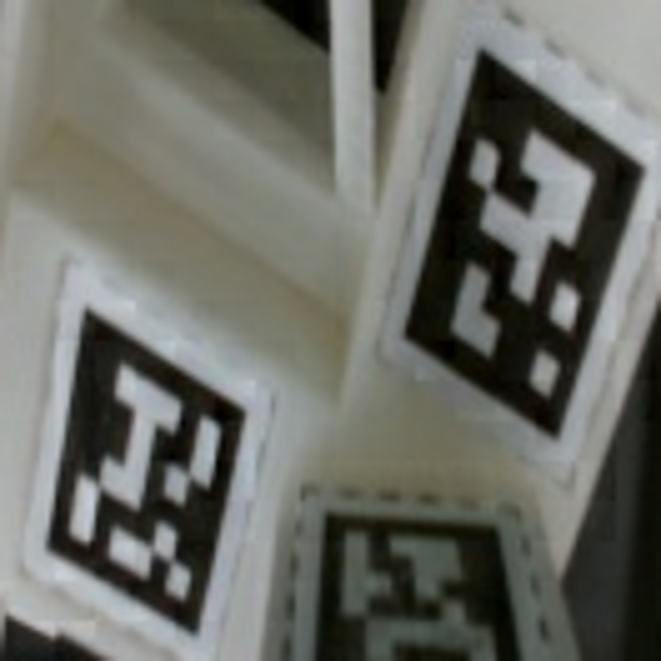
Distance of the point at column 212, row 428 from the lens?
around 9.4 centimetres
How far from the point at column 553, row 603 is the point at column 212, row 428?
around 4.2 centimetres
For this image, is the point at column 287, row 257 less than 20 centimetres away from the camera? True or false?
true
